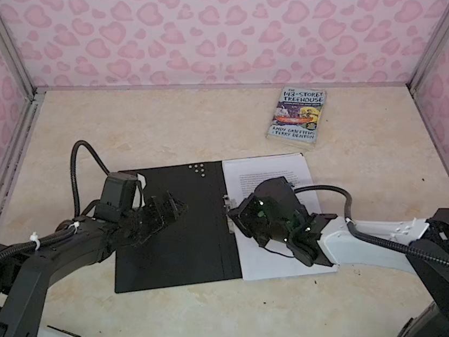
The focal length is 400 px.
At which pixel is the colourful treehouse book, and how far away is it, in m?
(297, 120), 1.121 m
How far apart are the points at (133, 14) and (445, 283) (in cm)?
90.2
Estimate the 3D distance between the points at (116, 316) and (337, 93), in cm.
85.8
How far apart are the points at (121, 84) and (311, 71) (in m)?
0.593
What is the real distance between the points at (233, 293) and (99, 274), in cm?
29.0
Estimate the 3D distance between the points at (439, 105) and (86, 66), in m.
1.039
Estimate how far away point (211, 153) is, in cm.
108.3
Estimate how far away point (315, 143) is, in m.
1.074
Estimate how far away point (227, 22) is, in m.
1.099
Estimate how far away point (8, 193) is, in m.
1.031
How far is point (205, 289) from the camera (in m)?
0.854
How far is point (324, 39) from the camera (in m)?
1.145
